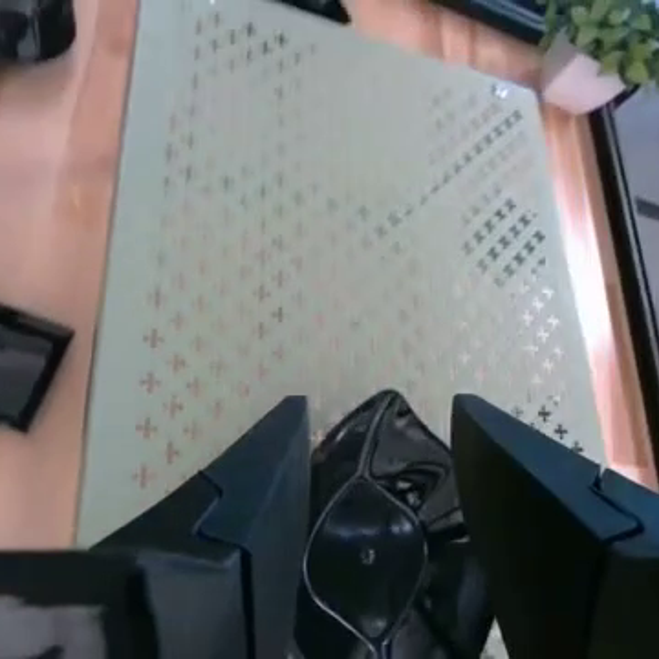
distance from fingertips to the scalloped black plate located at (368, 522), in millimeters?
101 millimeters.

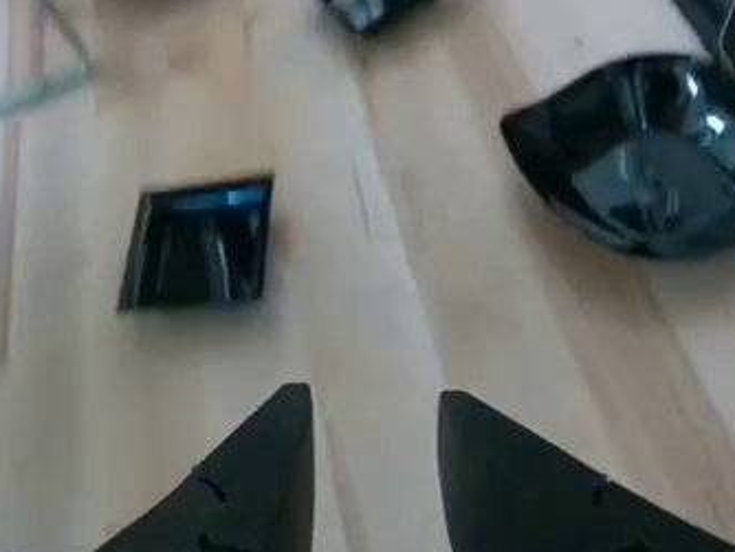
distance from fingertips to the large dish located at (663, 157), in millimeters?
194 millimeters.

